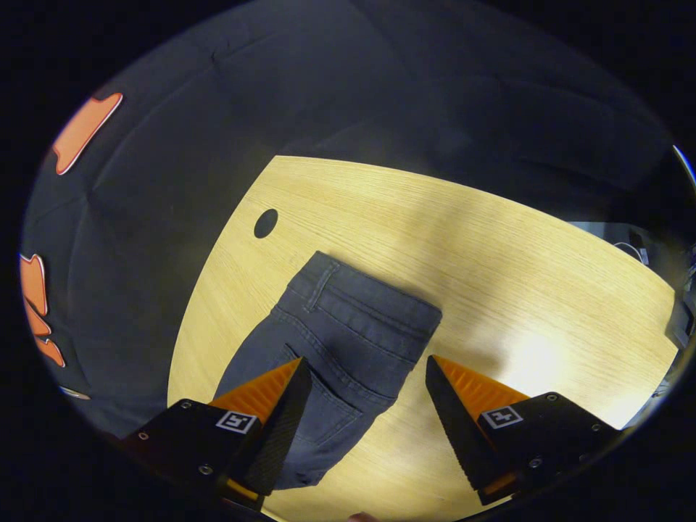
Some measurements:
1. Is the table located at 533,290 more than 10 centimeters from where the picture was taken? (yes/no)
Yes
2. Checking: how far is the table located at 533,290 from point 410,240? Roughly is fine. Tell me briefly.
Straight line: 13 centimeters.
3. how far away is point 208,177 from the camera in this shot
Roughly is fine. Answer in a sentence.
The camera is 35 centimeters from point 208,177.
